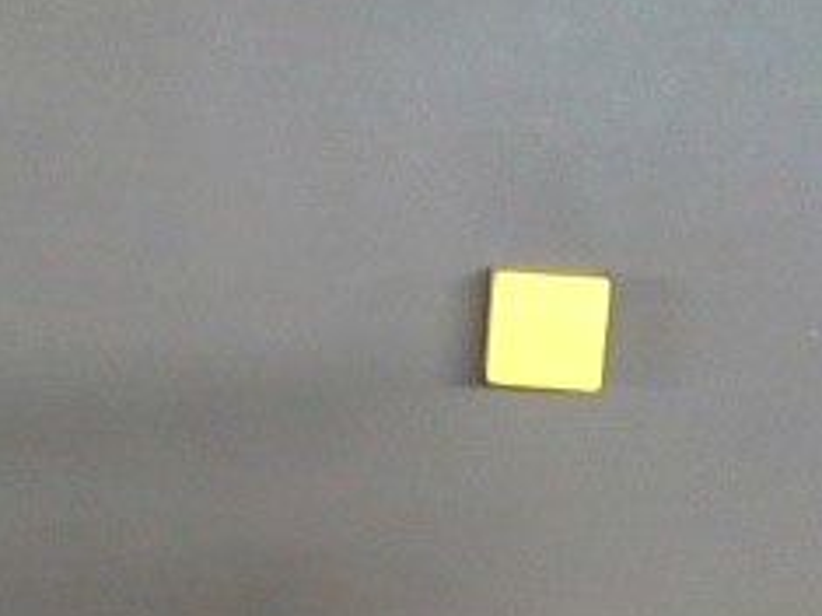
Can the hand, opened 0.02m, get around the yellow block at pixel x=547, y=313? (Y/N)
N

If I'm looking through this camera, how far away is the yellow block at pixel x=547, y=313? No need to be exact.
23in

